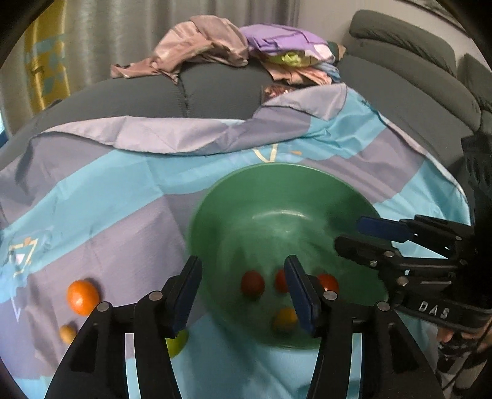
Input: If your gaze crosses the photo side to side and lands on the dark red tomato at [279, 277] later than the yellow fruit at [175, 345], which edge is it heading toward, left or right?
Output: right
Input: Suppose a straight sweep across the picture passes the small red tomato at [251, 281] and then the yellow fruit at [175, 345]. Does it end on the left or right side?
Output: left
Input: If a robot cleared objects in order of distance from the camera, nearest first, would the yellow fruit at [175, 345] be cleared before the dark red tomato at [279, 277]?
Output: yes
